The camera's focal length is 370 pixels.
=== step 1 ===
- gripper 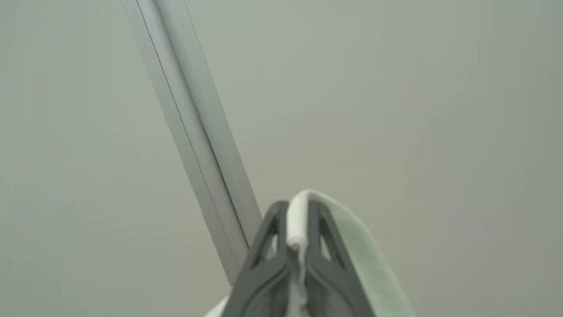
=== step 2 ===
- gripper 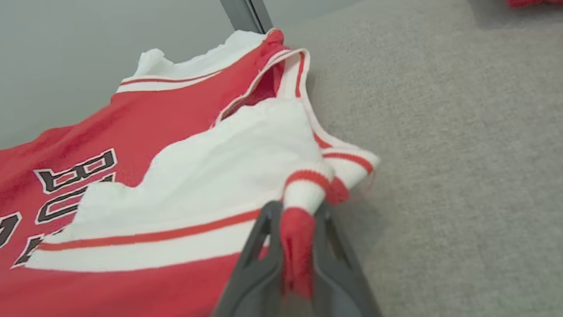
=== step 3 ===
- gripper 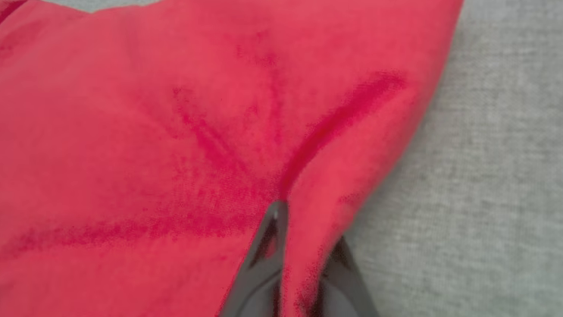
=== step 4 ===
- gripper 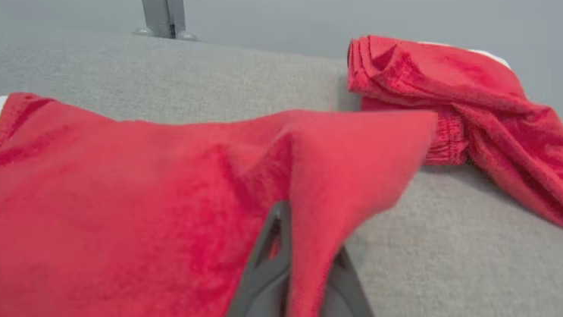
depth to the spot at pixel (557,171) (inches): 8.3
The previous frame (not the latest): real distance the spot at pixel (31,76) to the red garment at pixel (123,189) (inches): 2.6
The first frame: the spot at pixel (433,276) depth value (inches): 16.1
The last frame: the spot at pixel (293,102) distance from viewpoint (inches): 10.9
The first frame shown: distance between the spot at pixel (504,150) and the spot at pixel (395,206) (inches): 5.1
